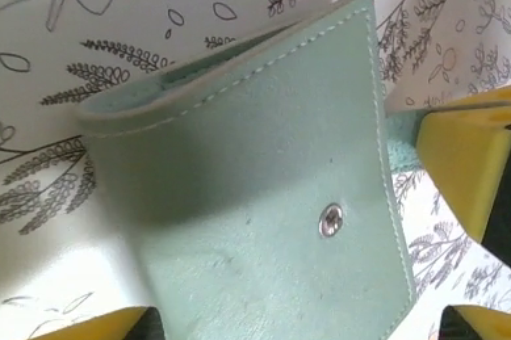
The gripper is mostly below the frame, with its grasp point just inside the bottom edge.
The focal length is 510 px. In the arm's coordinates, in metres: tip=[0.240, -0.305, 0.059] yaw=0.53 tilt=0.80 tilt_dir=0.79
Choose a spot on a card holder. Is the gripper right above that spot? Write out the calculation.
Card holder: pixel (263, 235)
Where the gripper would land: (220, 280)
Error right in the picture ~ 0.010 m
Error up in the picture ~ 0.008 m
Picture right, in the arm's axes = (cos(yaw), sin(yaw)) = (cos(0.53), sin(0.53)) = (0.863, 0.506)
Picture up, in the arm's axes = (-sin(yaw), cos(yaw)) = (-0.506, 0.863)
Move = error right * picture right + error up * picture up = 0.010 * (0.863, 0.506) + 0.008 * (-0.506, 0.863) = (0.005, 0.012) m
New position = tip + move = (0.240, -0.305) + (0.005, 0.012) = (0.245, -0.293) m
Distance to move = sqrt(0.005**2 + 0.012**2) = 0.013 m
Lined up (within 0.02 m)? 0.013 < 0.02, so yes
